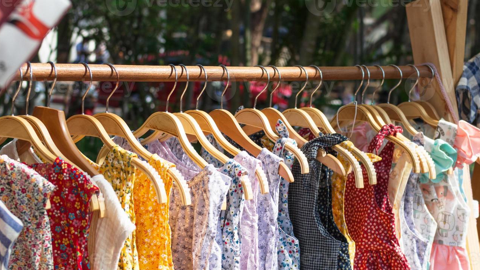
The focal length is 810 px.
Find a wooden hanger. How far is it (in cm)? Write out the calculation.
Pixel: (63, 140)
Edge pixels: (30, 70), (103, 216)
Apparent size = √((103 − 30)² + (216 − 70)²) = 163 px
Actual size ≈ 33.8 cm
Depth = focal length × actual size ÷ apparent size = 810 × 33.8 ÷ 163 = 168.0 cm
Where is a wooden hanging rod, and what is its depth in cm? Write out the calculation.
Pixel: (212, 73)
Edge pixels: (17, 73), (430, 73)
Apparent size = 430 − 17 = 413 px
Actual size ≈ 96.1 cm
Depth = focal length × actual size ÷ apparent size = 810 × 96.1 ÷ 413 = 188.5 cm
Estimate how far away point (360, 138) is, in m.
2.210
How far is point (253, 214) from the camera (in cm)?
178.6
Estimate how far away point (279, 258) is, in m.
1.829
